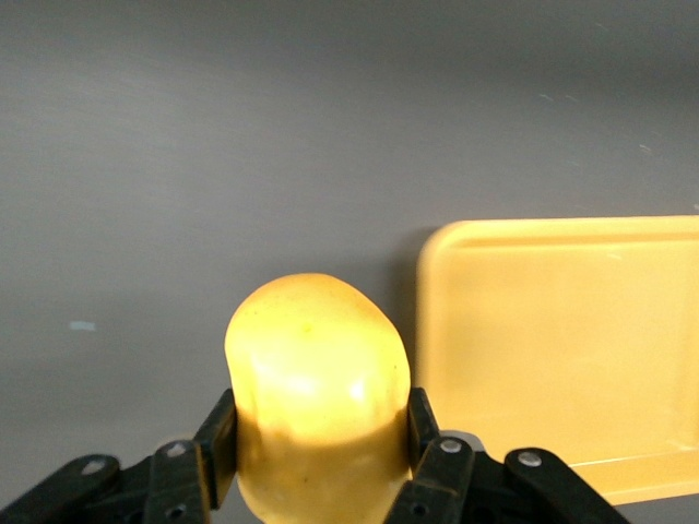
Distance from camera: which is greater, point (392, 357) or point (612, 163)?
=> Probably point (612, 163).
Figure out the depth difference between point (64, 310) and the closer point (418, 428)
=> I'd say 7.1 inches.
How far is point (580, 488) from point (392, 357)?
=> Estimated: 2.4 inches.
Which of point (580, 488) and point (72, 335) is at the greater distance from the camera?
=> Point (72, 335) sits farther back.
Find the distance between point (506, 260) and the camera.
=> About 14.0 inches.
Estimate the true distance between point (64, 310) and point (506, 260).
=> Roughly 13.6 inches.
